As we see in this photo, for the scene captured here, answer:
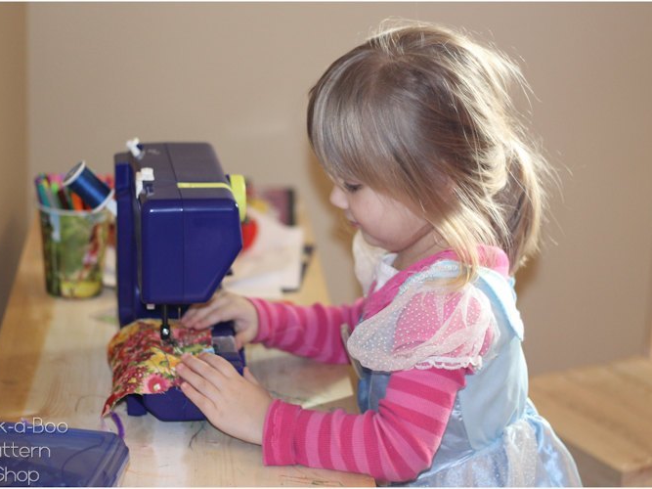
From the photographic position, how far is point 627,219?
2368mm

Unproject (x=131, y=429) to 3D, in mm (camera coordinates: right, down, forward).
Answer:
(-230, 219, 1099)

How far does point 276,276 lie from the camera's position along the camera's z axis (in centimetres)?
165

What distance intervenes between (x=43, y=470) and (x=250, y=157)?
1.30 m

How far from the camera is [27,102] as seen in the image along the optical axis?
79.2 inches

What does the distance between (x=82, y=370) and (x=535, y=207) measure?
0.65m

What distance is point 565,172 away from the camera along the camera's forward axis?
2.30 m

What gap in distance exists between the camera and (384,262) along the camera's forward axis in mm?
1288

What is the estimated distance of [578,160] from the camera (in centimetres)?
227

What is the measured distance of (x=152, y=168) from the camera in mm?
1154

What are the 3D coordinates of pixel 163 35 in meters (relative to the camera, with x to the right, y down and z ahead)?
(-0.36, -0.46, 2.03)

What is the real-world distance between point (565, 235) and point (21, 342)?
145cm

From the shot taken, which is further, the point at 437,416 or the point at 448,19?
the point at 448,19

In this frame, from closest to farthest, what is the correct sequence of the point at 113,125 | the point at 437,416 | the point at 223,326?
the point at 437,416 < the point at 223,326 < the point at 113,125

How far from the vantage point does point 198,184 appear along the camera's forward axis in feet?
3.60

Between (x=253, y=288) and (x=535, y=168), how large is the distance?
1.74 feet

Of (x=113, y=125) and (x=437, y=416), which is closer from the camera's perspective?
(x=437, y=416)

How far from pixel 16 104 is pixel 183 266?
969mm

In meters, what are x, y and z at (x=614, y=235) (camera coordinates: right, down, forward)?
(0.73, -0.02, 2.37)

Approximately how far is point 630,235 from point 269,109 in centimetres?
99

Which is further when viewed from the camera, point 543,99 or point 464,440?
point 543,99

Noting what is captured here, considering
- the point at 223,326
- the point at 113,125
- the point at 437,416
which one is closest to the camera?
the point at 437,416

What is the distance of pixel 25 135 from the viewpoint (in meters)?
2.02
